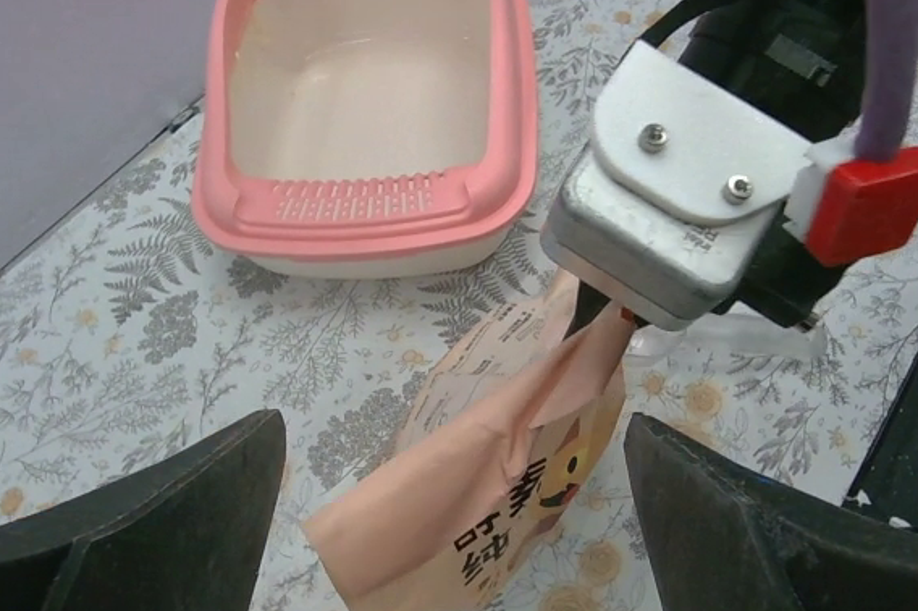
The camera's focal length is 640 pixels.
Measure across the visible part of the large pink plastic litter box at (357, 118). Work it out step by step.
True size: about 26.7 cm
Endpoints: (204, 118), (535, 118)
Apparent size = 535 - 204 = 331 px
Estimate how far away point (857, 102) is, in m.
0.184
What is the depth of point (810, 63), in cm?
17.7
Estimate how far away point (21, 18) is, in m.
0.533
